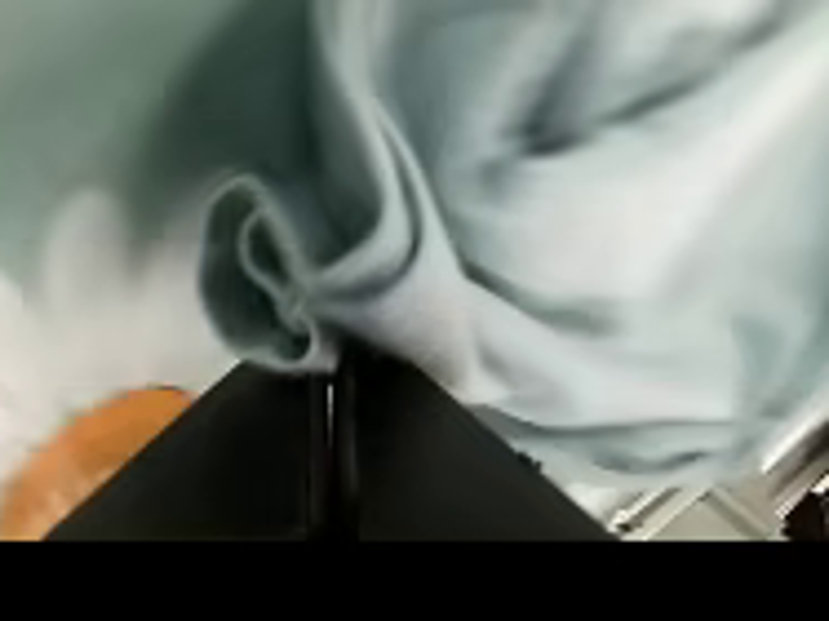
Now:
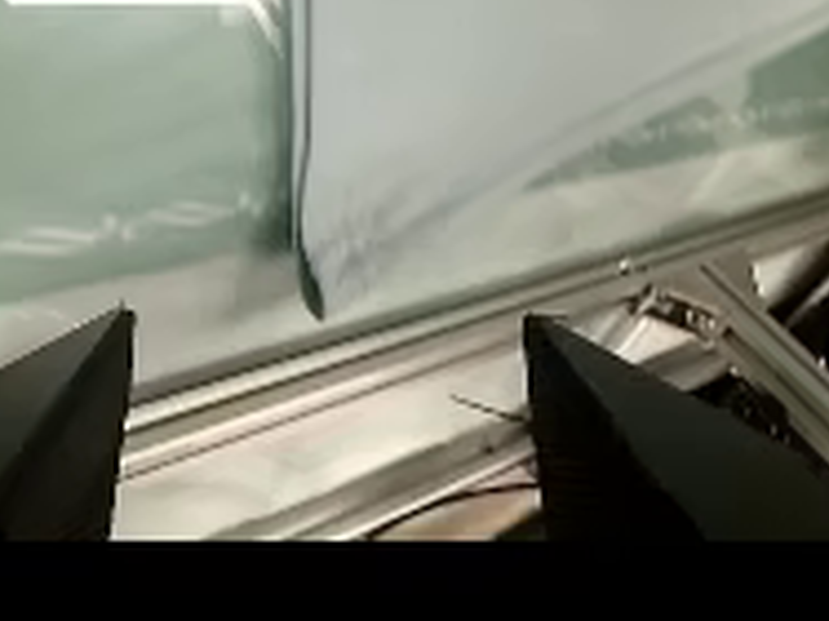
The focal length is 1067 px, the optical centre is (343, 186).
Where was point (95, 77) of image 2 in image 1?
out of view
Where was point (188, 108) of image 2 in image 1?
out of view
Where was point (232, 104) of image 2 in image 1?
out of view
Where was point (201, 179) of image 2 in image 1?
out of view
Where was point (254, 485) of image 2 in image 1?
out of view
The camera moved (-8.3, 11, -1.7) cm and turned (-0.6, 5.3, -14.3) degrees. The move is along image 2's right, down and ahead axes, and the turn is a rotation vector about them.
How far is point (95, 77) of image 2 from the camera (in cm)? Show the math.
Same point in image 1: out of view, so can't triangulate
Depth by eye ≈ 20.9 cm
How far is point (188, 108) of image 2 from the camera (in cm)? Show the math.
Same point in image 1: out of view, so can't triangulate
Depth by eye ≈ 23.1 cm
